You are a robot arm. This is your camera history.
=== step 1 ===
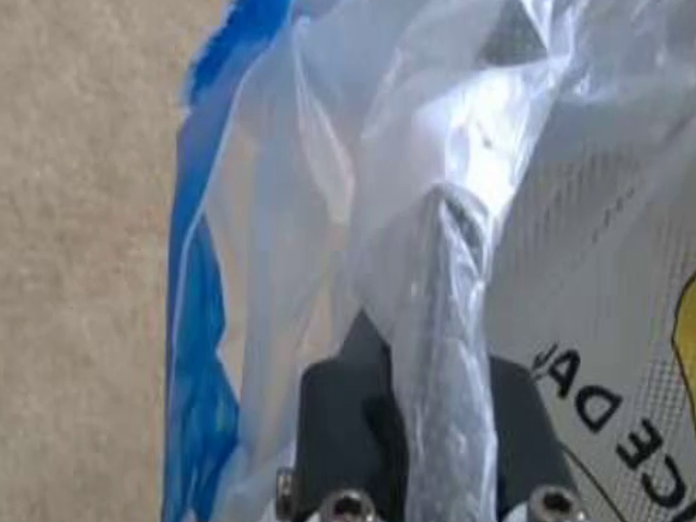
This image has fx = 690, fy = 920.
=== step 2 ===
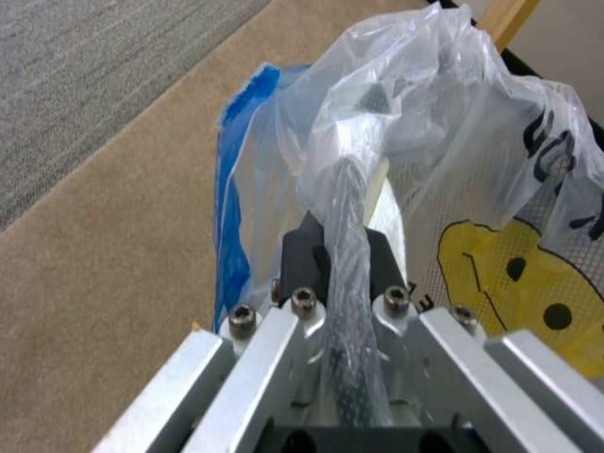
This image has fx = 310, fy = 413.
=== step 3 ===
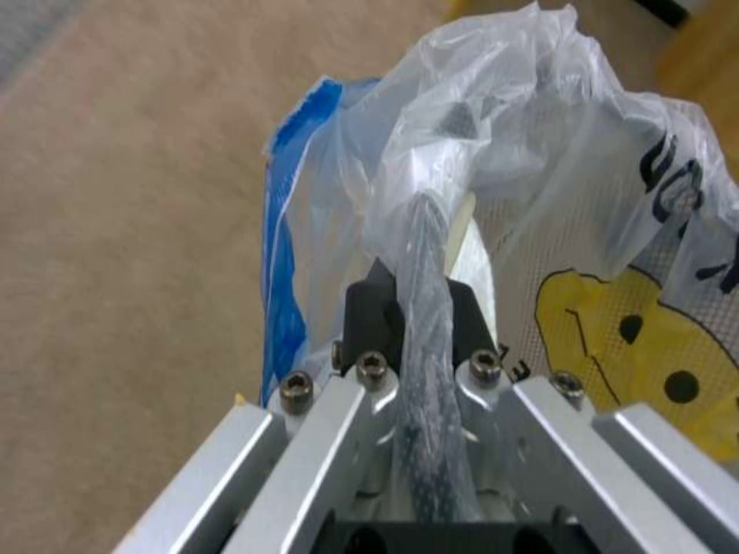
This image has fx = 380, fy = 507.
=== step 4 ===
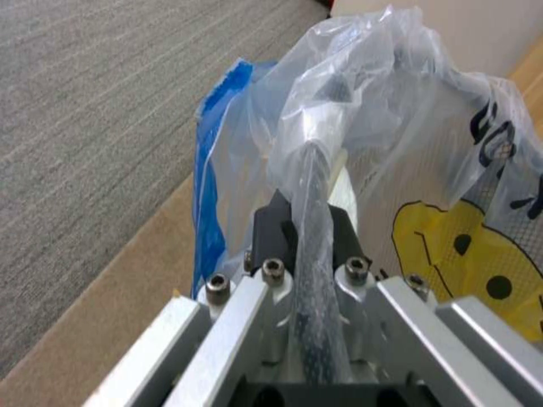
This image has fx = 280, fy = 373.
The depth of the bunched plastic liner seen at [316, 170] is 11 centimeters.
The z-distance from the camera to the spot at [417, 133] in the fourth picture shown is 18 centimeters.
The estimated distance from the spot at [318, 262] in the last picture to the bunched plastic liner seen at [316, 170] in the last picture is 3 centimeters.
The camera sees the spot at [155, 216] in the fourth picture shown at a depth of 55 centimeters.
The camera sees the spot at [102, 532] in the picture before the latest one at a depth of 34 centimeters.
